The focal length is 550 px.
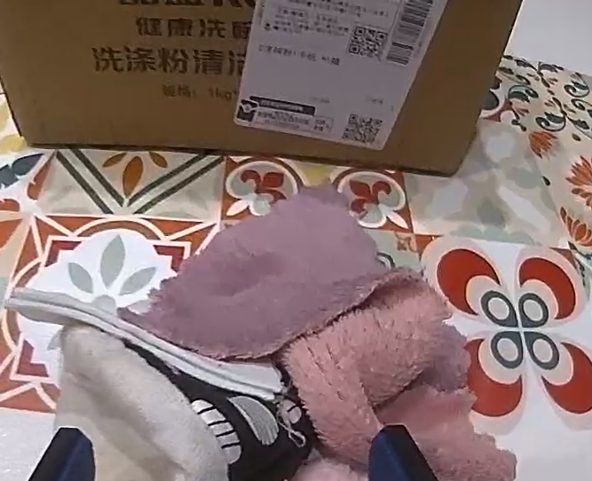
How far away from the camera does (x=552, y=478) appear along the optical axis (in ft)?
0.61

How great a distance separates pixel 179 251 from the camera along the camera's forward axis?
0.765ft

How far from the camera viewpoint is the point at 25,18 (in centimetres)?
20.1

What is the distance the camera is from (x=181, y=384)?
117 millimetres

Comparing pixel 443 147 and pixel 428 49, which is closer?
pixel 428 49

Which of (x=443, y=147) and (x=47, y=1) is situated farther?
(x=443, y=147)

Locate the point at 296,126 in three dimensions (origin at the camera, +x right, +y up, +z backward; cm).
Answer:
(0.1, 5.4, -25.5)

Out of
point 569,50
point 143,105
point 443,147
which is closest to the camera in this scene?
point 143,105

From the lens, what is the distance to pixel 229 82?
9.25 inches

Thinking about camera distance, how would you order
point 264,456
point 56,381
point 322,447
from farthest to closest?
point 56,381, point 322,447, point 264,456

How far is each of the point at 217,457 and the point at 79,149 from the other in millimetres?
211

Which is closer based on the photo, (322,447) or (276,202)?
(322,447)

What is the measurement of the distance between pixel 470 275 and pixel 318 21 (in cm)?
13.0

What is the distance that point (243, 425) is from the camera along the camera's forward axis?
0.389ft

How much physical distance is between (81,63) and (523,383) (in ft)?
0.78

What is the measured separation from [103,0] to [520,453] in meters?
0.25

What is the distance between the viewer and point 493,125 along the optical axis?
1.052ft

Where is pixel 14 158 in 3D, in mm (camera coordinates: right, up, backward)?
(-146, 46, -260)

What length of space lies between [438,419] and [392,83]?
0.465ft

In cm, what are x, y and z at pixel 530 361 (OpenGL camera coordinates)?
(10.3, -5.0, -21.9)

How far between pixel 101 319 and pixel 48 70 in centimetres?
14.4

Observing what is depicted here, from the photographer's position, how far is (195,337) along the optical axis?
0.17 meters

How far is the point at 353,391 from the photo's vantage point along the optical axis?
0.15m
